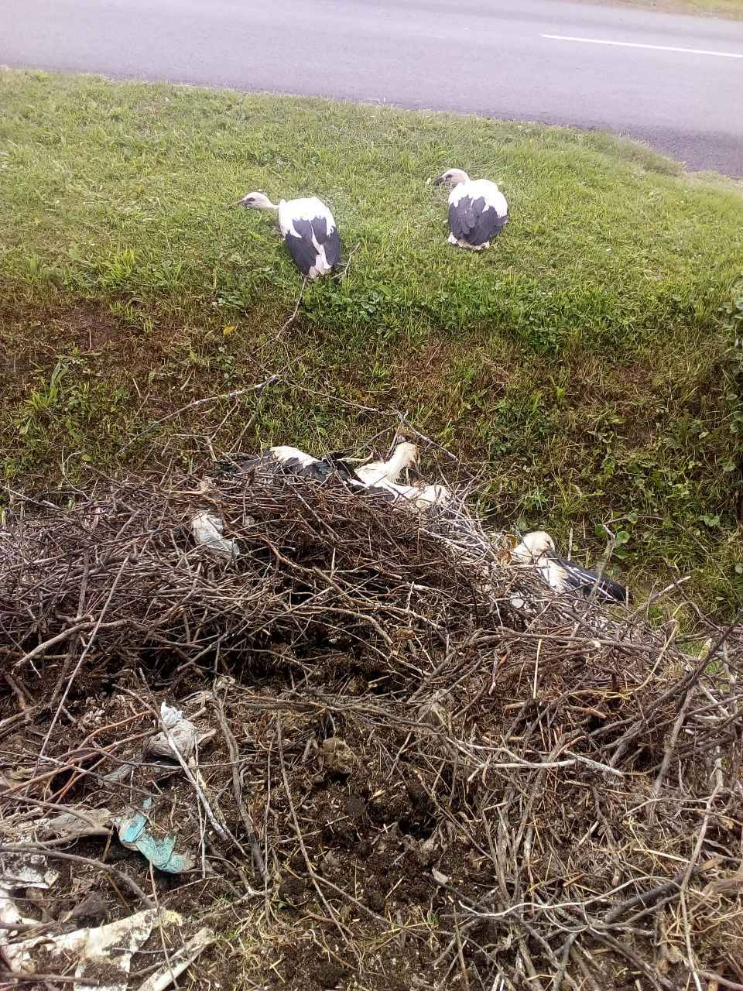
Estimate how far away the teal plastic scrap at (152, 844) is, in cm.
155.9
